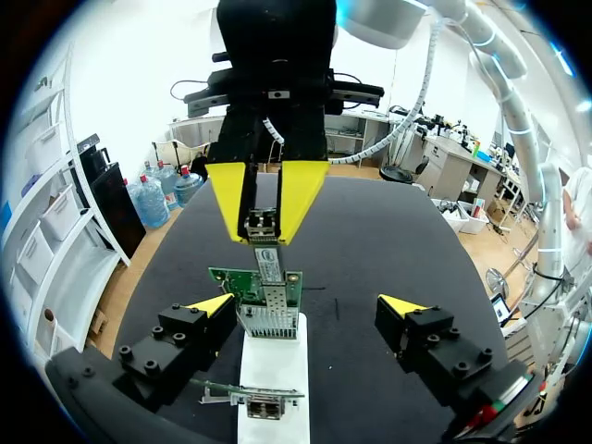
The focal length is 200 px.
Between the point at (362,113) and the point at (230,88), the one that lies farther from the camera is the point at (362,113).
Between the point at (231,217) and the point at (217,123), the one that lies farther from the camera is the point at (217,123).
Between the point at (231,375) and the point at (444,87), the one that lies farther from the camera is the point at (444,87).
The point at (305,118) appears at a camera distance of 0.103 m.
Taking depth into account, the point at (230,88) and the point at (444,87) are 3.385 m apart.
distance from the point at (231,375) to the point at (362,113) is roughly 2.596 m
